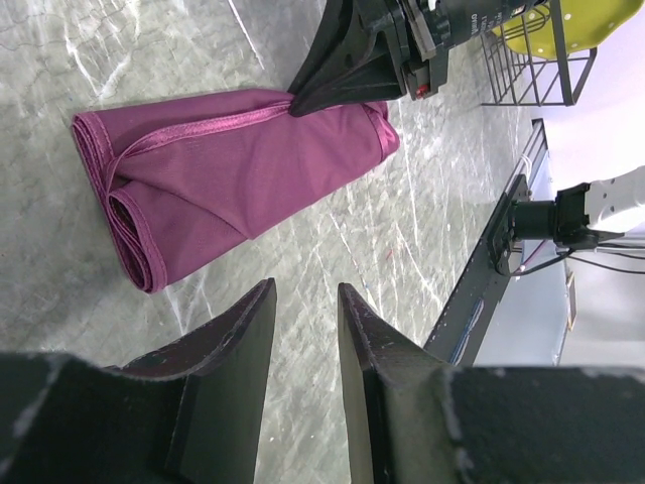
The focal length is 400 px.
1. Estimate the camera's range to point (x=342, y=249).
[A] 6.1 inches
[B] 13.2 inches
B
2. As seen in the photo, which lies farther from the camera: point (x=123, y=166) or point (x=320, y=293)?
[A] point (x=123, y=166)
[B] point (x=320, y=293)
B
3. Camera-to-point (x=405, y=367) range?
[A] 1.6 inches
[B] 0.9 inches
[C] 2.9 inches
C
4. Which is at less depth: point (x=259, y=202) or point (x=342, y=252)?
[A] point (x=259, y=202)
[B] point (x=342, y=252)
A
